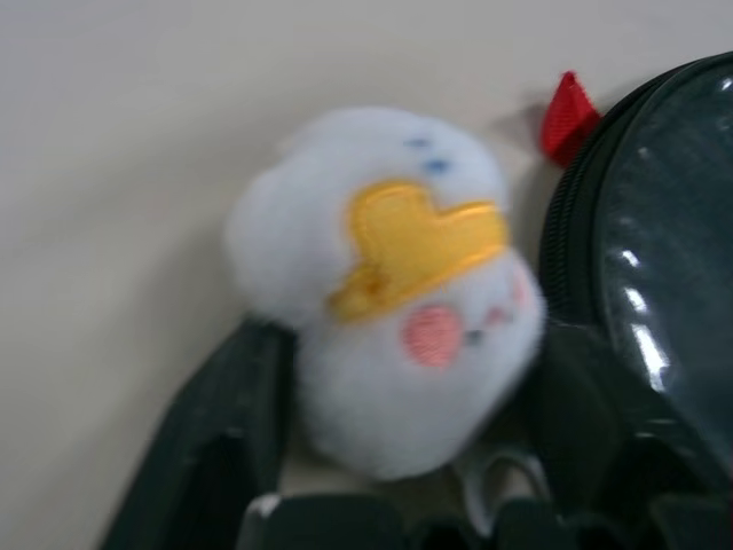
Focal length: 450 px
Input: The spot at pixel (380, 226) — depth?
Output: 7.5 cm
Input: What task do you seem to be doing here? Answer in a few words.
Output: Picking up a small white plush toy
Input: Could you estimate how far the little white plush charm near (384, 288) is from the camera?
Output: 7.5 cm
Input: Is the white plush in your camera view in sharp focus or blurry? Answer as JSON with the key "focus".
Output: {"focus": "blurry"}
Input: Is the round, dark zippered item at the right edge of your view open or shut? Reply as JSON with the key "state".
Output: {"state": "shut"}
